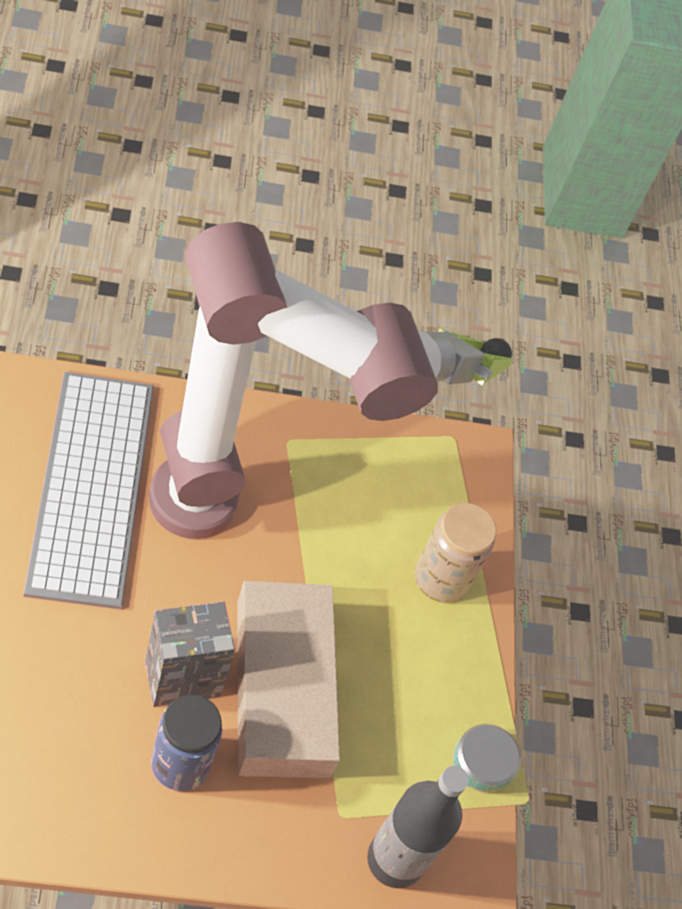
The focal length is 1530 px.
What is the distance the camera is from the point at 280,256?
10.770ft

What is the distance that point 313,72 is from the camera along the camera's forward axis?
3585 millimetres

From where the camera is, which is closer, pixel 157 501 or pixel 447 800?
pixel 447 800

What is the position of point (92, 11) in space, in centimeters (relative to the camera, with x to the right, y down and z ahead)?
(-57.5, -102.5, 355.2)

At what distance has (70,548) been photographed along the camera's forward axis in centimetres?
205.9

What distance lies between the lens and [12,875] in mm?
1839

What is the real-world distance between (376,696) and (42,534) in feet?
1.632

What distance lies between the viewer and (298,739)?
1.924 metres

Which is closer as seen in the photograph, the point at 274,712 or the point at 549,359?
the point at 274,712

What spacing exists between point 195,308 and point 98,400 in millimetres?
1009

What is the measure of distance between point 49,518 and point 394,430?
530 millimetres

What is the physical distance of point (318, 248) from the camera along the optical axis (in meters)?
3.312

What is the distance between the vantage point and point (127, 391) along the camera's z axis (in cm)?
220.4

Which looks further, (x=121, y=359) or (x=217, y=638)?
(x=121, y=359)

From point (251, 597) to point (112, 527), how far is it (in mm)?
227

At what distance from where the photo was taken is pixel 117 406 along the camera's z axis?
2.191 m

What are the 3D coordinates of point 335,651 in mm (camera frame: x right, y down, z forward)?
(-8, 266, 2070)
